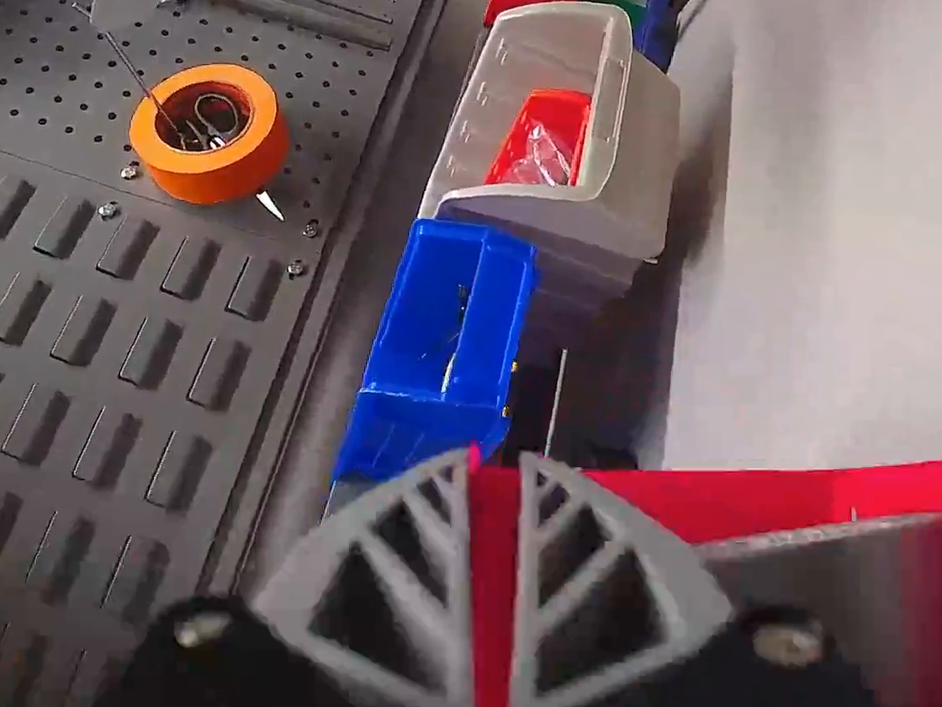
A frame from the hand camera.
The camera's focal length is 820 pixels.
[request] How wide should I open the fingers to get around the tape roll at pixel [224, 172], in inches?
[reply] Around 4.3 in, I'd say.
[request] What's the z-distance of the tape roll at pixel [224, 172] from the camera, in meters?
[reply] Maybe 0.592 m.
